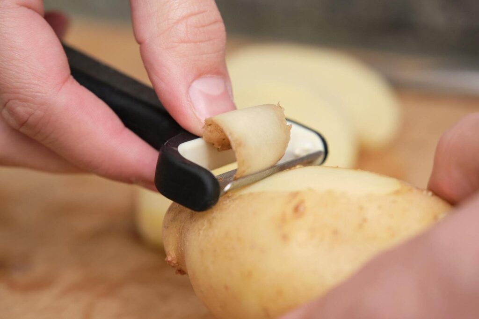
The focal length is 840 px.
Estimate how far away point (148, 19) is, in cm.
28.1
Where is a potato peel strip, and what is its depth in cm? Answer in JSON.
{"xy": [250, 136], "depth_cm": 24.7}
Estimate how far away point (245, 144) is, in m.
0.246
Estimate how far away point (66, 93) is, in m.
0.283
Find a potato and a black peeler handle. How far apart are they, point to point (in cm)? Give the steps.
Potato: at (292, 237), depth ≈ 23.3 cm
Black peeler handle: at (124, 98), depth ≈ 28.7 cm
Gap across the image ≈ 6.9 cm
Depth gap = 28.7 − 23.3 = 5.4 cm
Straight-line distance = √(gap across the image² + depth gap²) = √(6.9² + 5.4²) = 8.8 cm
